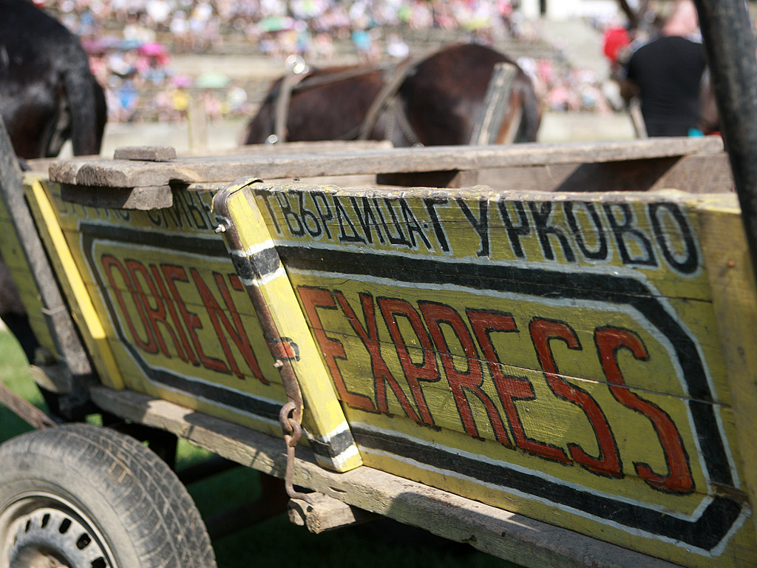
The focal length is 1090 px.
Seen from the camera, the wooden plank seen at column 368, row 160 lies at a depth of 2.27 m.
